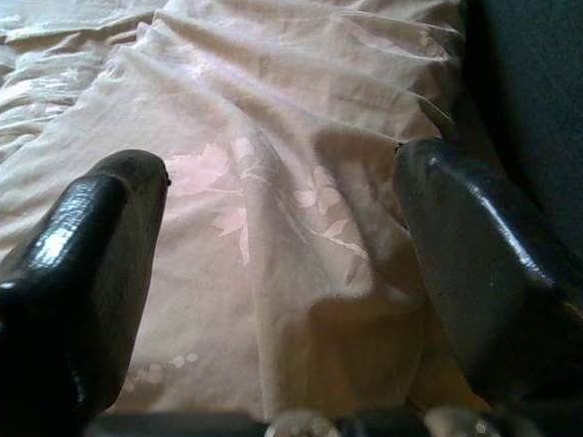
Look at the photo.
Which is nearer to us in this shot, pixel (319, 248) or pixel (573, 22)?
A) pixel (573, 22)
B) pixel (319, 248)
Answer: B) pixel (319, 248)
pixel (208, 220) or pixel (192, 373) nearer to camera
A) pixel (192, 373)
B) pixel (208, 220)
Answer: A) pixel (192, 373)
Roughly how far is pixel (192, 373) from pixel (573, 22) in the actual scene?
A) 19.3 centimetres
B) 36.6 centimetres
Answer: B) 36.6 centimetres
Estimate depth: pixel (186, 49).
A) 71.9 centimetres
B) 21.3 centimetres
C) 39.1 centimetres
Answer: C) 39.1 centimetres
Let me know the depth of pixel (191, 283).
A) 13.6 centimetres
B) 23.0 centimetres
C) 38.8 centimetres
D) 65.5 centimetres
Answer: B) 23.0 centimetres
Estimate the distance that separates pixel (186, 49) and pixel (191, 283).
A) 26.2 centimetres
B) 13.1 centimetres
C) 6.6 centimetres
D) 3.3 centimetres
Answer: A) 26.2 centimetres
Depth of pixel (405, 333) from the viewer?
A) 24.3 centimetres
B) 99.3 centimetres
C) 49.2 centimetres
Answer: A) 24.3 centimetres
